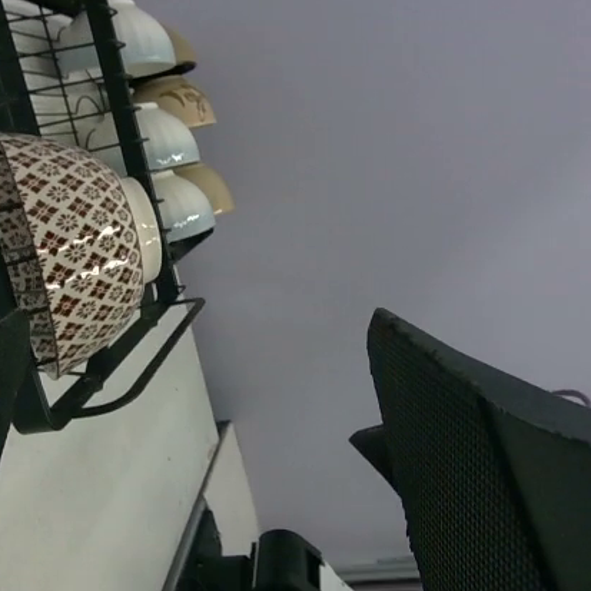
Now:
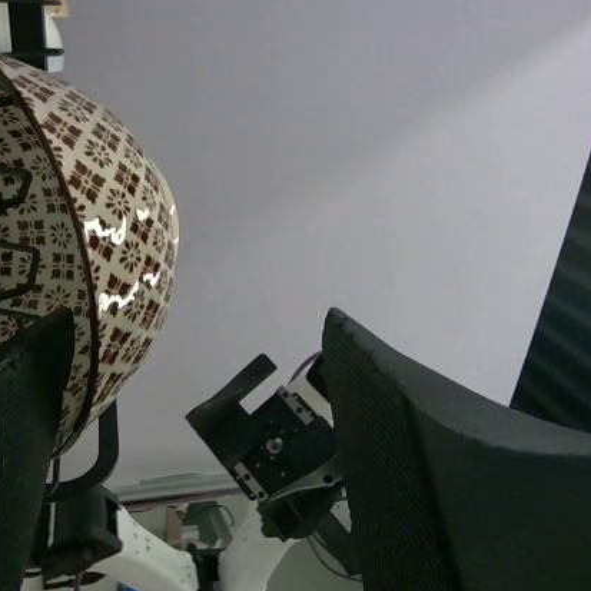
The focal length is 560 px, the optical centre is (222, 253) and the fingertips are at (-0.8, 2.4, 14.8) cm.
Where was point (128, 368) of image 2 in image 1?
[88, 322]
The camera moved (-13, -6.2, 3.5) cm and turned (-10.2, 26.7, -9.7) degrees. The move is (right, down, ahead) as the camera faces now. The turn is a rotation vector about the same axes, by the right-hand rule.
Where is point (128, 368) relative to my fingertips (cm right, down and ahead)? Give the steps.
Same point in image 1: (88, 322)
Lens distortion: small
Corrected for the turn = (88, 322) rotated by (10.2, -26.7, 9.7) degrees = (-253, 169)
Disparity in x = -253 − 128 = -381 px
Pixels from centre = -253 − 222 = -475 px
Depth = (focal length × move right − pixels from centre × move ahead) ÷ disparity = (560 × (-13) − (-475) × 3.5) ÷ (-381) = (-7280 − (-1662.5)) ÷ (-381) = -5617.5 ÷ (-381) = 14.7 cm
Right of the camera = (x − centre x) × depth ÷ focal length = (128 − 222) × 14.7 ÷ 560 = -2.5 cm
Down from the camera = (y − centre y) × depth ÷ focal length = (368 − 253) × 14.7 ÷ 560 = 3.0 cm
Offset = (right, down, depth) − fingertips = (-2.5, 3.0, 14.7) − (-0.8, 2.4, 14.8) = (-1.7, 0.6, -0.1) cm
Between the fingers? yes
